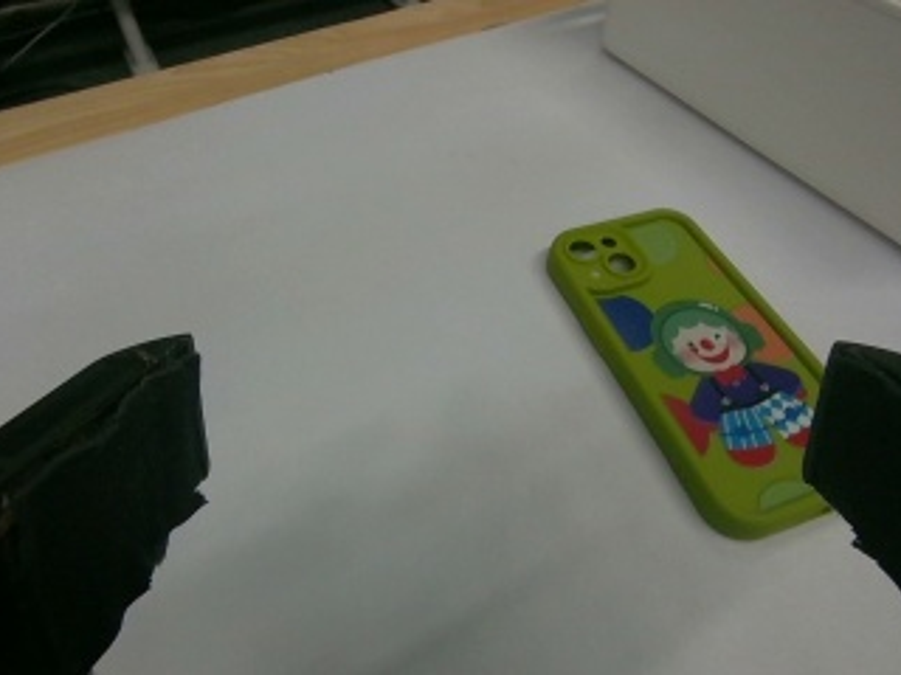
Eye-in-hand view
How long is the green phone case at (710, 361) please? 5.8 inches
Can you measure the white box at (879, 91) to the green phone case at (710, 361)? 5.9 inches
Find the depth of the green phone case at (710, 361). 9.6 inches
